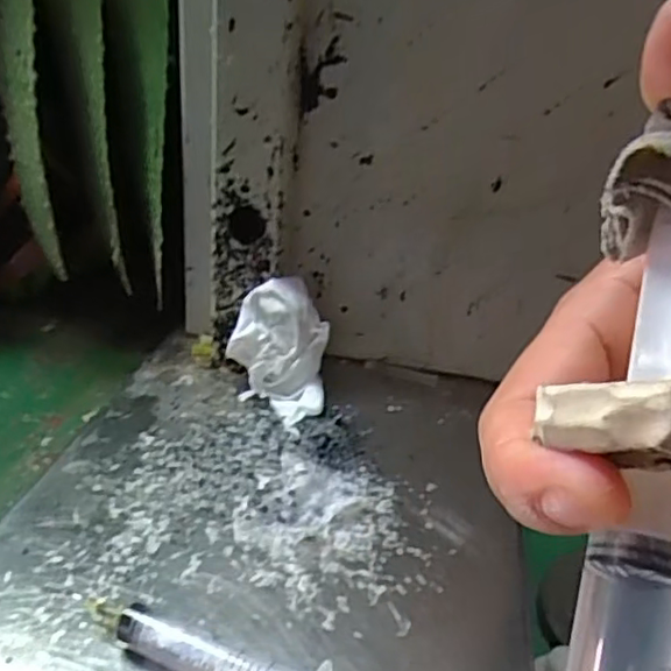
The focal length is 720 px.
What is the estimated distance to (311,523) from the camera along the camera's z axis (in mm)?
326

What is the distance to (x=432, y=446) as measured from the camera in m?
0.400

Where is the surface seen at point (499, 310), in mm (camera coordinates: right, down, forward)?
(101, -14, 458)

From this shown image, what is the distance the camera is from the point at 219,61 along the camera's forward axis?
0.387 meters

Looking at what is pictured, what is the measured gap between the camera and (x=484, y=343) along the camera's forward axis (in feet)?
1.539

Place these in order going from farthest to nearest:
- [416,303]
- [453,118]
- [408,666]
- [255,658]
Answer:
[416,303], [453,118], [408,666], [255,658]

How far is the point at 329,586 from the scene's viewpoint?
11.58 inches

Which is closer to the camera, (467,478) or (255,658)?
(255,658)

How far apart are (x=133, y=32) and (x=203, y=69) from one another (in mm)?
54

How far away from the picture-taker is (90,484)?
0.341m

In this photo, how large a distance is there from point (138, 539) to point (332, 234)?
0.749ft

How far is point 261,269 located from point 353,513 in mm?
161

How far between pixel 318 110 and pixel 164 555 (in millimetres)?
262

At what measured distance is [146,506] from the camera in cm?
33.0

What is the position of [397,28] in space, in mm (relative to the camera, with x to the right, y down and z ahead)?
(32, -159, 407)

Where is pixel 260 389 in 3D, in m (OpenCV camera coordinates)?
(-0.045, 0.033, 0.431)

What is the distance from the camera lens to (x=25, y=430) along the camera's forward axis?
42.1cm

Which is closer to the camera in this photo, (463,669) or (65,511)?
(463,669)

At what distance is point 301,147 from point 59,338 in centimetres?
23.5

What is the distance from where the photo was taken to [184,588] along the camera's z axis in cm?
28.5

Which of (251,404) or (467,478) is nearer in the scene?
(467,478)

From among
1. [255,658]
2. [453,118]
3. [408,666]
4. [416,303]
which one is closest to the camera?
[255,658]

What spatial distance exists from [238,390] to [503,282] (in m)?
0.174
